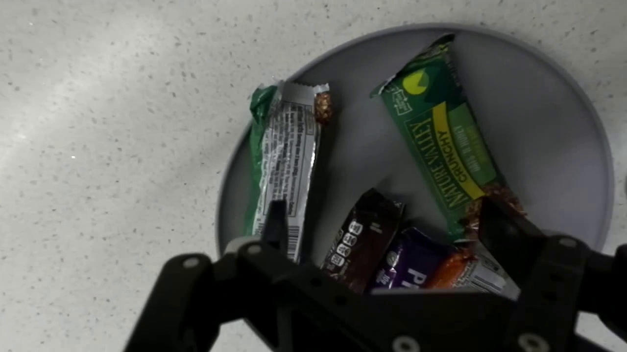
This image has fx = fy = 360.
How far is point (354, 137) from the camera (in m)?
0.23
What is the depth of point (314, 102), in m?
0.21
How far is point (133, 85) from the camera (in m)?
0.21
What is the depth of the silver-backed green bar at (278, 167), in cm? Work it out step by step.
True size ≈ 3.6 cm
Edges: (252, 163), (312, 173)
Apparent size = √((312 - 252)² + (173 - 163)²) = 61 px
Distance = focal length × true size / apparent size = 360 × 3.6 / 61 = 21.2 cm
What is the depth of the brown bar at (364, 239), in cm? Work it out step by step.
True size ≈ 3.2 cm
Edges: (341, 227), (386, 251)
Apparent size = √((386 - 341)² + (251 - 227)²) = 51 px
Distance = focal length × true size / apparent size = 360 × 3.2 / 51 = 22.6 cm
